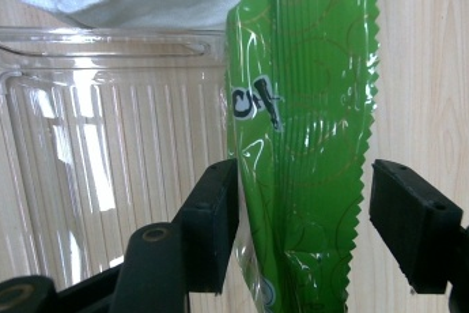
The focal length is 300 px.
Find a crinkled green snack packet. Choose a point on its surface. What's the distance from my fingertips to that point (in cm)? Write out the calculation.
Where the fingertips would meet: at (302, 180), depth ≈ 11.2 cm
Crinkled green snack packet: at (302, 44), depth ≈ 6.9 cm
Forward = object depth - fingertip depth = 6.9 - 11.2 = -4.3 cm
Right of the fingertips ≈ -0.3 cm
Down from the fingertips ≈ -3.4 cm
Straight-line distance = sqrt(forward^2 + right^2 + down^2) = sqrt((-4.3)^2 + (-0.3)^2 + (-3.4)^2) = 5.5 cm
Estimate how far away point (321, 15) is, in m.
0.068
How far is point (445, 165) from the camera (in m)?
0.246
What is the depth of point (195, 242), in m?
0.071
